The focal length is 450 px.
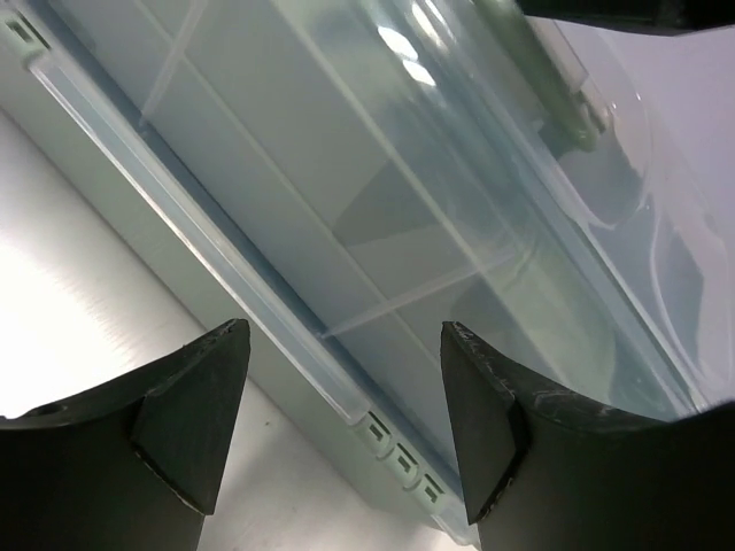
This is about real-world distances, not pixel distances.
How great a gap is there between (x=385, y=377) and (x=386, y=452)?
31 millimetres

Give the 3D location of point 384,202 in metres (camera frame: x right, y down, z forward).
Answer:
(0.009, -0.027, 0.160)

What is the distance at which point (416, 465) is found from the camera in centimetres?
18.9

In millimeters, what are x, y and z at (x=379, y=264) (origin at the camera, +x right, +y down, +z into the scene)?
(8, -6, 169)

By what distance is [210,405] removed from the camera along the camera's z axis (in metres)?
0.113

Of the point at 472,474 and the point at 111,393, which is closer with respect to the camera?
the point at 111,393

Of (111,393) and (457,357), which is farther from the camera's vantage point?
(457,357)

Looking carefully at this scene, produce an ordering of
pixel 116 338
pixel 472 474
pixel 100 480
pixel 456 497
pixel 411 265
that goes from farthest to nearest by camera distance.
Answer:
pixel 116 338, pixel 456 497, pixel 411 265, pixel 472 474, pixel 100 480

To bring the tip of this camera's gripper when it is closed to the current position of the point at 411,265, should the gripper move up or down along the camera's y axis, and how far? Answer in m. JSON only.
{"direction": "up", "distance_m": 0.022}

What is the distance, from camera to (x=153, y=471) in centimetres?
8.3

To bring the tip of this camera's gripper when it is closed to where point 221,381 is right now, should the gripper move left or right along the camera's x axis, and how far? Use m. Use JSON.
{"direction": "left", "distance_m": 0.032}

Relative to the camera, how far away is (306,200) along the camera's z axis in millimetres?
167

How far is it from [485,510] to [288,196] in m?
0.120

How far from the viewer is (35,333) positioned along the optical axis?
222mm

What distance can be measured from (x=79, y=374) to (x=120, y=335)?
0.089 ft

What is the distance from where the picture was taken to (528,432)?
71 mm

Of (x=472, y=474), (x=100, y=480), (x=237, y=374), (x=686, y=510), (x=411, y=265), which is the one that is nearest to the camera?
(x=686, y=510)

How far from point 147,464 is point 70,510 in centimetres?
1.8

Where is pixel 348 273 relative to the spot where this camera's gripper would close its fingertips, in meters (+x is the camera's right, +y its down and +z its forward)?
(0.001, -0.019, 0.025)

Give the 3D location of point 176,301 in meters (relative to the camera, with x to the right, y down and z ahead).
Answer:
(-0.109, 0.013, 0.268)

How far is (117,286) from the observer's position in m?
0.251

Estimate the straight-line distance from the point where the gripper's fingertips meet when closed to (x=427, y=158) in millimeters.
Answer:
65

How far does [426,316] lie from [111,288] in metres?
0.180

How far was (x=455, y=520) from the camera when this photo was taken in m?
0.196

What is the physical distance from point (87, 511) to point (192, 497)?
39mm

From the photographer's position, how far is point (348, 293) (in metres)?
0.178

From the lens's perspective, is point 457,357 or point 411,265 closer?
point 457,357
